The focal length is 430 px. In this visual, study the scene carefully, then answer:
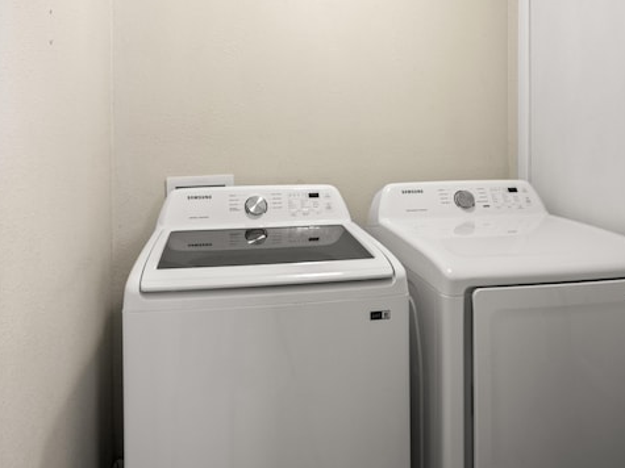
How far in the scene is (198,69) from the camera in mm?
1586

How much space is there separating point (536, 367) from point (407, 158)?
98 centimetres

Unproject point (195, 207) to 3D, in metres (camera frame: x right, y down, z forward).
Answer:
(-0.40, -0.09, 1.46)

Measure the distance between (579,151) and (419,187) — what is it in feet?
1.74

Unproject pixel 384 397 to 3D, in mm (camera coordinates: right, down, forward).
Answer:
(164, 374, 1003)

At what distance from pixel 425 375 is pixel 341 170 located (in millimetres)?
884

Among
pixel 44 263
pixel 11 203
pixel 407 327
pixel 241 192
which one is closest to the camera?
pixel 11 203

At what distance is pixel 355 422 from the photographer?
99cm

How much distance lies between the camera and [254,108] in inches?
64.3

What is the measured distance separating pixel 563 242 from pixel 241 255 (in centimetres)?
87

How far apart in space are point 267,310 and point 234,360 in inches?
5.0

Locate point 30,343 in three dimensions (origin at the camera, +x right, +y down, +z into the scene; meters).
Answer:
(-0.52, 0.20, 0.78)

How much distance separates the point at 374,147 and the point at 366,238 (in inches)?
23.2

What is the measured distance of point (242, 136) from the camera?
163 centimetres

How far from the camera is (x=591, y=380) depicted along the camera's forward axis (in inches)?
40.4

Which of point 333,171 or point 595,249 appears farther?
point 333,171

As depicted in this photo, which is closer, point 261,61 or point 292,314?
point 292,314

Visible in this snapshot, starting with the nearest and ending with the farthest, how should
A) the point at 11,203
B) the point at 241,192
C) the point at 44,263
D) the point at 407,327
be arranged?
the point at 11,203, the point at 44,263, the point at 407,327, the point at 241,192

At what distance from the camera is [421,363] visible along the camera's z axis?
43.1 inches

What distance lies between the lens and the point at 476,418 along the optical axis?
1.00 metres

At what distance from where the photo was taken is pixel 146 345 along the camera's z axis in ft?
2.94

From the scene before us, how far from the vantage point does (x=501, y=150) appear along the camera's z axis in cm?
184

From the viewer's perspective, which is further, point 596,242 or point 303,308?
point 596,242
